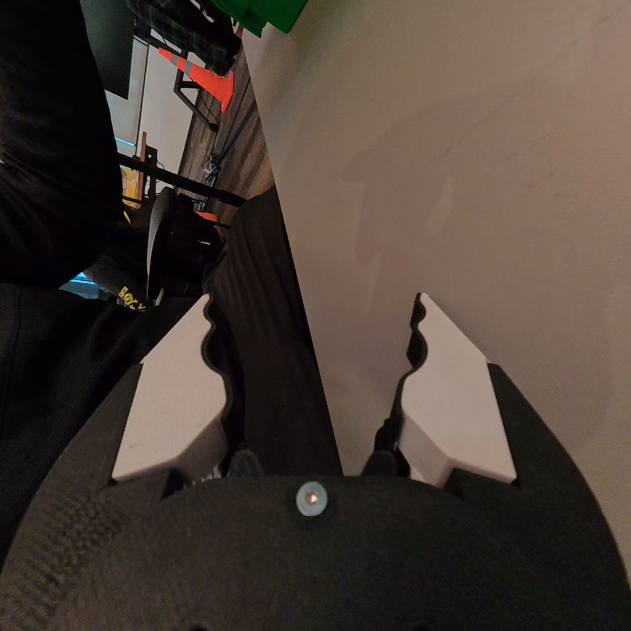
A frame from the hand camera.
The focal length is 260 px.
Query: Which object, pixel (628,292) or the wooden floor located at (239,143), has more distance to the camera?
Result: Checking pixel (628,292) against the wooden floor located at (239,143), the farther from the camera turns out to be the wooden floor located at (239,143).
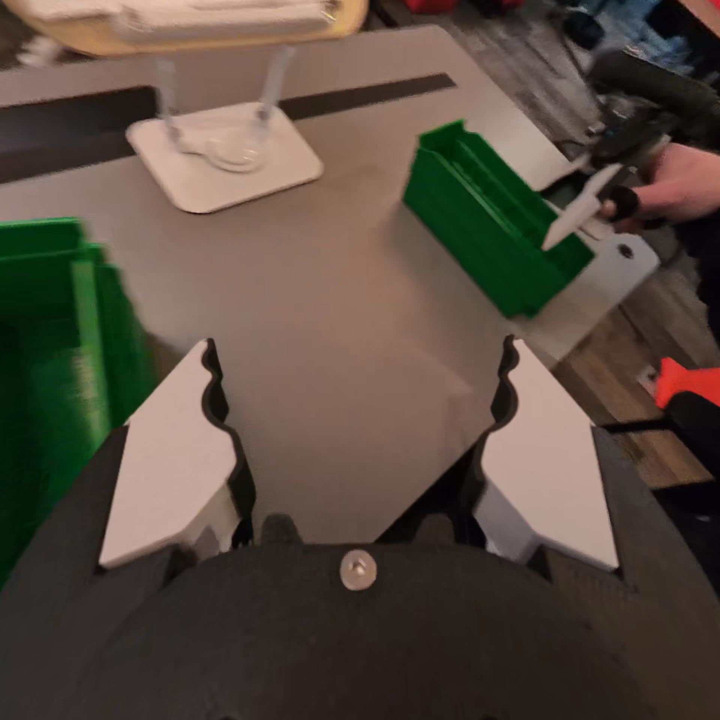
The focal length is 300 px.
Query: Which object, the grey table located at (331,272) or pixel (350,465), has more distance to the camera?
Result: Checking the grey table located at (331,272) against pixel (350,465), the farther from the camera turns out to be the grey table located at (331,272).
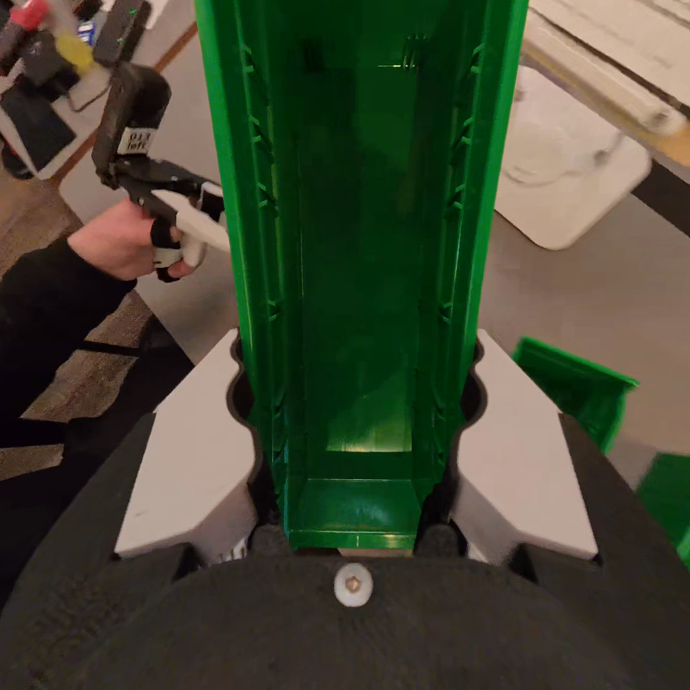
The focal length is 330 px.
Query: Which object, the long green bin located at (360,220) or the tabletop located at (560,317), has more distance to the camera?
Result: Checking the long green bin located at (360,220) against the tabletop located at (560,317), the farther from the camera turns out to be the tabletop.
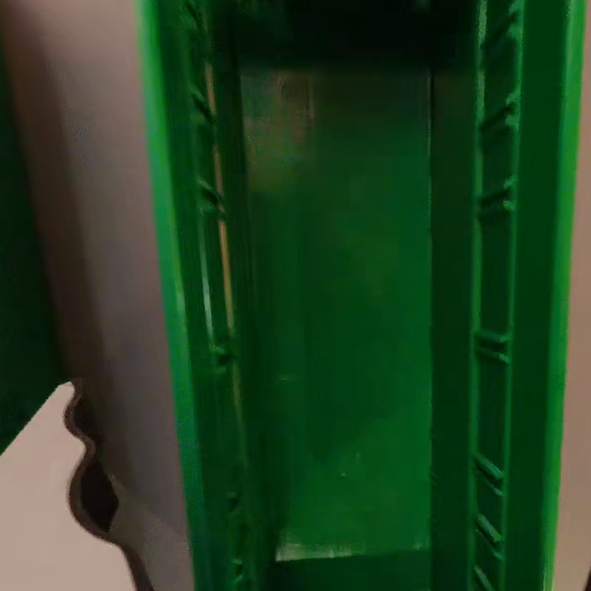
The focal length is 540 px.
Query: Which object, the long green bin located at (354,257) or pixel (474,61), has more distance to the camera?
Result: Checking the long green bin located at (354,257) against pixel (474,61), the farther from the camera turns out to be the long green bin located at (354,257).
